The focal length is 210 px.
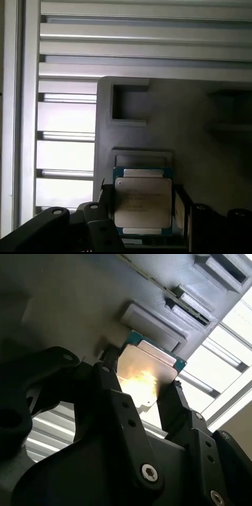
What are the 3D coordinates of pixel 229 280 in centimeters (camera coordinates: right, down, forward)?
(7.2, -6.9, 13.9)

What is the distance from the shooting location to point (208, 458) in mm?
84

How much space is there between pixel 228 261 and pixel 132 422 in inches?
5.00

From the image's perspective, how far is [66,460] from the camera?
0.207ft

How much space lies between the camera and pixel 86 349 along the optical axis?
7.63 inches

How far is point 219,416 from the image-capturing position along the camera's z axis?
0.242 meters

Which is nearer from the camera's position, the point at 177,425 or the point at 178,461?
the point at 178,461

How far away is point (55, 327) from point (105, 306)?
0.048m

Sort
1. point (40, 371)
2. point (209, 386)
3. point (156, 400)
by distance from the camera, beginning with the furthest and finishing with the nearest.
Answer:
point (209, 386) > point (156, 400) > point (40, 371)

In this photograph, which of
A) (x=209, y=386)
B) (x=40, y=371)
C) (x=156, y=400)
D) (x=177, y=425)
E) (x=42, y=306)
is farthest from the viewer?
(x=209, y=386)

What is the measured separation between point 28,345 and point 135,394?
0.115 m

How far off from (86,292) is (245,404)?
0.668ft

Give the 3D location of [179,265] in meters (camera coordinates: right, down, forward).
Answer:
(0.041, -0.087, 0.155)

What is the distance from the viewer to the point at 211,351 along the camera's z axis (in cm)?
20.0

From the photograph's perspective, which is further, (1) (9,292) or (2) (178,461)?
(1) (9,292)

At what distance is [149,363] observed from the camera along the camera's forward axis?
0.136 m

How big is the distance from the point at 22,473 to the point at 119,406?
0.039 metres

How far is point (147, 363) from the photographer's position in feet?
0.446

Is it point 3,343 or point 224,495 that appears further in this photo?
point 3,343

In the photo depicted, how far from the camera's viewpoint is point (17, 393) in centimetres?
7.3

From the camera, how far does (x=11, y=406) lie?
6.7cm

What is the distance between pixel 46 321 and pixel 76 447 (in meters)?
0.143

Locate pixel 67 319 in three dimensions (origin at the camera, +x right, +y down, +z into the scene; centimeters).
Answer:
(-5.0, -5.2, 18.0)
